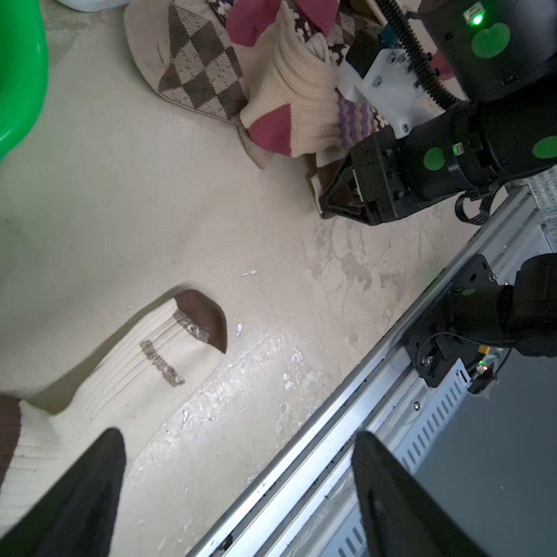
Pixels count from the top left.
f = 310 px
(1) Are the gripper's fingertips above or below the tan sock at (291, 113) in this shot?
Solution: below
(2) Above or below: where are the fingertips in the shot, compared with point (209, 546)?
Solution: above
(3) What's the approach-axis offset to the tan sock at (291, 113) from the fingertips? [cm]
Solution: around 25.2 cm
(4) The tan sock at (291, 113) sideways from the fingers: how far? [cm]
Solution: 4.0 cm right
